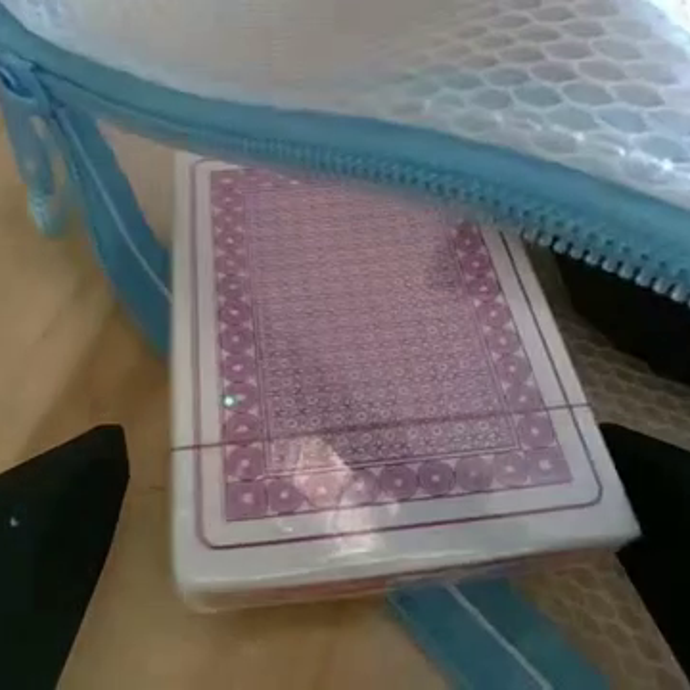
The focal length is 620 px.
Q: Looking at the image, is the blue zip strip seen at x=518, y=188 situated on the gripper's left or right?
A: Going by the photo, right.
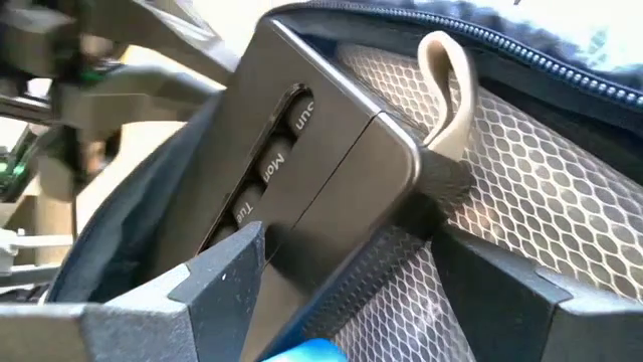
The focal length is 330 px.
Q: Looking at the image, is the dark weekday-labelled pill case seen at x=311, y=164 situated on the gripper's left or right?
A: Going by the photo, left.
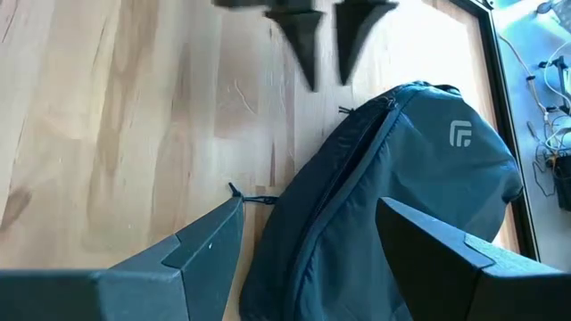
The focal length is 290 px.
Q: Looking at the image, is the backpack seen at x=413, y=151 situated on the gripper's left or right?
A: Going by the photo, right.
